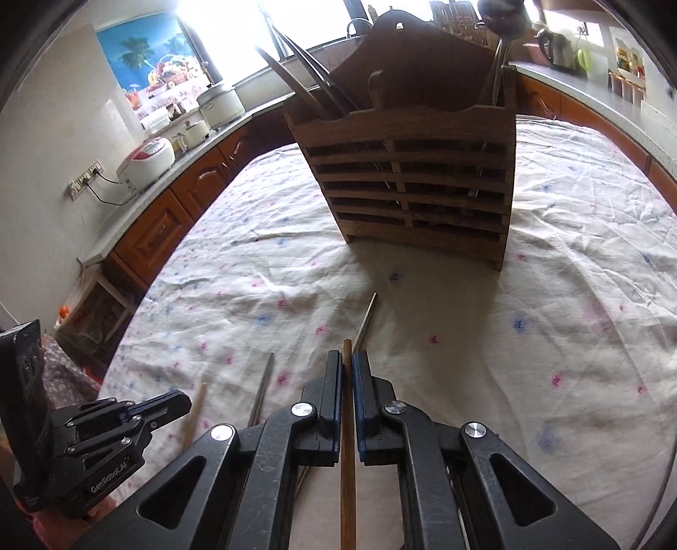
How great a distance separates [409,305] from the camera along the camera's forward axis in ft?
0.571

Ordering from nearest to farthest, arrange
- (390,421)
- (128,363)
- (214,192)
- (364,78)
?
(390,421) → (364,78) → (128,363) → (214,192)

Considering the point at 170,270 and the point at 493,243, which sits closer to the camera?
the point at 493,243

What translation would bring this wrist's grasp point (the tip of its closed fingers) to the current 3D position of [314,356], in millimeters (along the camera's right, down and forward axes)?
(-21, 8, 43)

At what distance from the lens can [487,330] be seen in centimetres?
14.4

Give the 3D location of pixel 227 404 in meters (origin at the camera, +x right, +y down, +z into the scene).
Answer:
(-0.088, 0.085, 0.168)

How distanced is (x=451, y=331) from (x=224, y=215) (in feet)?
1.239

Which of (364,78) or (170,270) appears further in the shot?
(170,270)

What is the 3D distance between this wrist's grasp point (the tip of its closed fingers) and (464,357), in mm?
71

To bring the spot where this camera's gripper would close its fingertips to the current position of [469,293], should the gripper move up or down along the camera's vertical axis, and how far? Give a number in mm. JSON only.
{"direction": "up", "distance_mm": 34}

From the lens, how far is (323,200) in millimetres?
294

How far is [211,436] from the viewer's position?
0.181 ft

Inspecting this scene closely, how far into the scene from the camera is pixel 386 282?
19.2 cm

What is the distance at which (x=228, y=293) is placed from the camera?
0.804 ft

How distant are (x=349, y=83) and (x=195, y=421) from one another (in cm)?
29.6

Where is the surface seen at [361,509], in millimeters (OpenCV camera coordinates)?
(9, 117, 103)

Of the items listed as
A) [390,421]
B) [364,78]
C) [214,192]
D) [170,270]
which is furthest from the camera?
[214,192]

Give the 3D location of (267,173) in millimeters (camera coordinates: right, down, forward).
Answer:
(-143, -219, 437)

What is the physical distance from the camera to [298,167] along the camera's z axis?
398mm

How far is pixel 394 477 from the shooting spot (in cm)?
11.0

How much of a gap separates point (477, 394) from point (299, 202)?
0.942 ft

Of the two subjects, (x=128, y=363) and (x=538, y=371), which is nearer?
(x=538, y=371)

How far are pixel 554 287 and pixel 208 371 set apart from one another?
0.278m

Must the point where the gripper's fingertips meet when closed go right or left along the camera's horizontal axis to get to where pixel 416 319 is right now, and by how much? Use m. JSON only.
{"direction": "right", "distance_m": 0.047}

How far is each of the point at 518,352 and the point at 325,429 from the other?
0.125 metres

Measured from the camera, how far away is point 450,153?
0.121 m

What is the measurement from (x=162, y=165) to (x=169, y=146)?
0.110 meters
